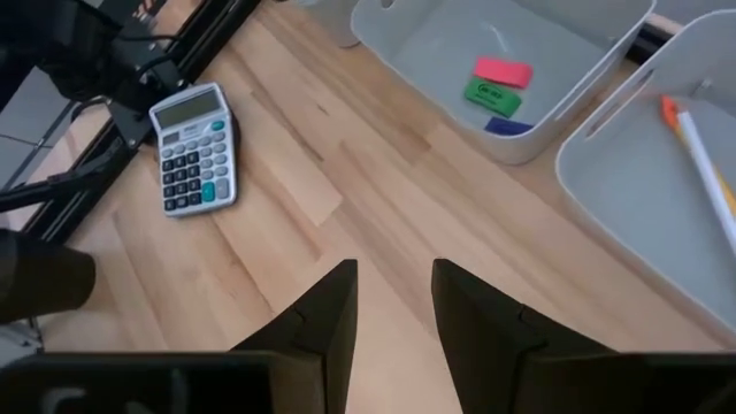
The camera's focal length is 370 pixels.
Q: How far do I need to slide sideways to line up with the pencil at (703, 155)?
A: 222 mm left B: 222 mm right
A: B
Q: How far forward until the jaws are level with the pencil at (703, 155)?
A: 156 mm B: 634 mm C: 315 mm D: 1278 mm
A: A
